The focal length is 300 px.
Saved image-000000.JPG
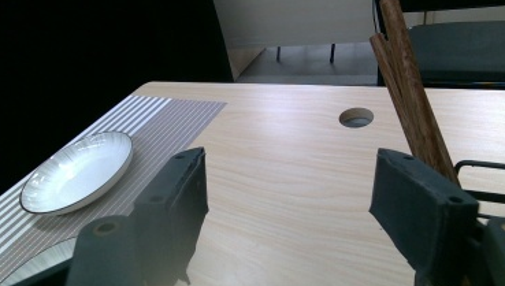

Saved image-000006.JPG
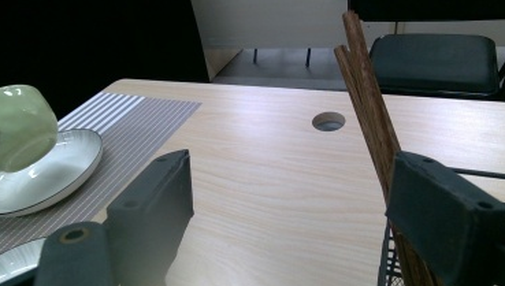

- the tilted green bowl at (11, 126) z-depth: 0.353 m
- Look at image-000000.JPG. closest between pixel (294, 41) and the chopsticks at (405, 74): The chopsticks at (405, 74)
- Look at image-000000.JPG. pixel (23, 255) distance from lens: 0.406 m
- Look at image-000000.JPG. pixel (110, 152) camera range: 0.522 m
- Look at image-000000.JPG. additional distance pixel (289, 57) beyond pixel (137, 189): 1.730 m
